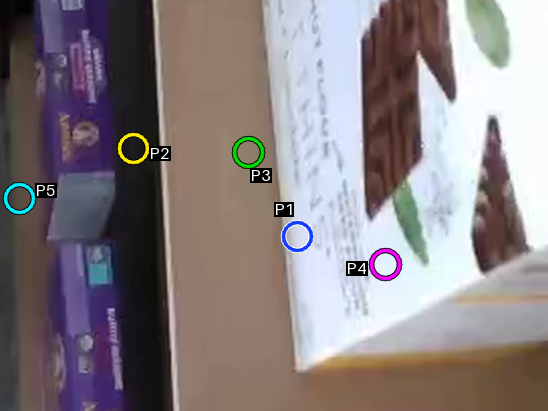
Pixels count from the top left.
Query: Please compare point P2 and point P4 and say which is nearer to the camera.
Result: point P4
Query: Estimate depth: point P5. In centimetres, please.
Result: roughly 97.7 centimetres
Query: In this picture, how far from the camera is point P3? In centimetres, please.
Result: roughly 30.7 centimetres
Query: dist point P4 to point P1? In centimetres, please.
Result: roughly 6.1 centimetres
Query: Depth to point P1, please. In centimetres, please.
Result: roughly 28.7 centimetres
